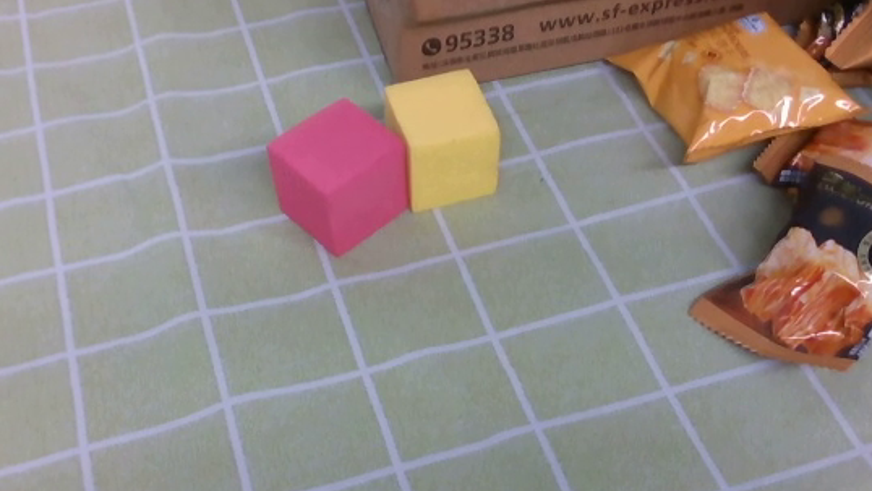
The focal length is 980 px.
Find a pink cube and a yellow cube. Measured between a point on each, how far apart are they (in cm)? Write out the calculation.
Pink cube: at (336, 164), depth ≈ 36.1 cm
Yellow cube: at (441, 112), depth ≈ 37.7 cm
Offset in the image plane ≈ 4.5 cm
Depth offset = 37.7 − 36.1 = 1.6 cm
Total distance = √(offset in the image plane² + depth offset²) = √(4.5² + 1.6²) = 4.8 cm
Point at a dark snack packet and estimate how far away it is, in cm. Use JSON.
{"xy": [863, 229], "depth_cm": 34.9}
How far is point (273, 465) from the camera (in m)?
0.328
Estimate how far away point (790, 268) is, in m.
0.351
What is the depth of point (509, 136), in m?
0.422
